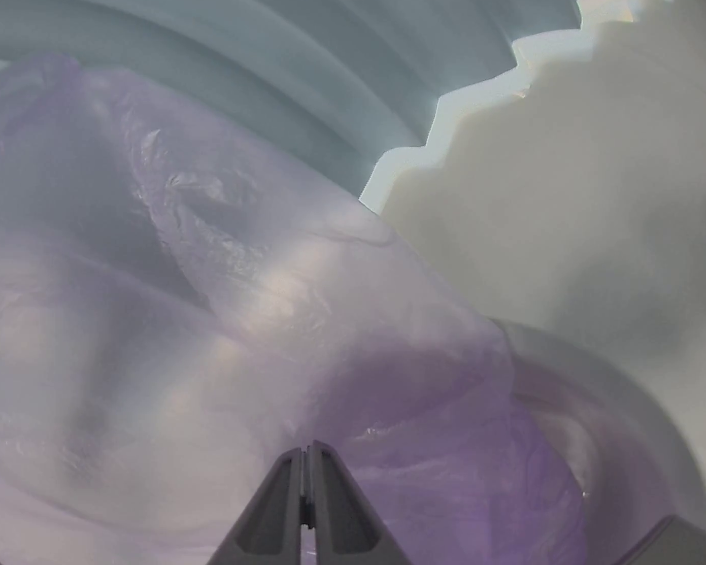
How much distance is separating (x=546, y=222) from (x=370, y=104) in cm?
31.4

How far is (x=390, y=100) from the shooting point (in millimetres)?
393

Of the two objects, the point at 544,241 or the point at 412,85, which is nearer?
the point at 544,241

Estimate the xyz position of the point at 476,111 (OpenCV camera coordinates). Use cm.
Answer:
(23.3, -31.6, 43.1)

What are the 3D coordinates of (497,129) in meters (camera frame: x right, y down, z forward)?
(0.243, -0.255, 0.387)

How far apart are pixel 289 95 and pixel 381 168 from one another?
0.236m

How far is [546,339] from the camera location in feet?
0.821

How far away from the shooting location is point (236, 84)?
0.344 metres

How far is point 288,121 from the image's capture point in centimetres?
41.4

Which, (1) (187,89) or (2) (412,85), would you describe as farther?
(2) (412,85)

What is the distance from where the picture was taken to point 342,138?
1.580 feet

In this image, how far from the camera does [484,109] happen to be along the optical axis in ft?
1.372

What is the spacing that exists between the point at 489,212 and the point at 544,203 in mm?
77

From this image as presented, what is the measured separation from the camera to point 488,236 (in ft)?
1.130

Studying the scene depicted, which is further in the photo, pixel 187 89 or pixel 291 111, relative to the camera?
pixel 291 111

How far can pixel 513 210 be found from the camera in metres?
0.329

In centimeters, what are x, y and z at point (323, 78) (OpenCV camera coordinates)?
(-3.6, -32.4, 36.6)

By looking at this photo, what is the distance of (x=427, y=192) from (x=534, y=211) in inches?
7.38

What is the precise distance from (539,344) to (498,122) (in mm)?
361

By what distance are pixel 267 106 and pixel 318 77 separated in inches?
3.76

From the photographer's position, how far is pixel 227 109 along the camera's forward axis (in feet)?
1.158
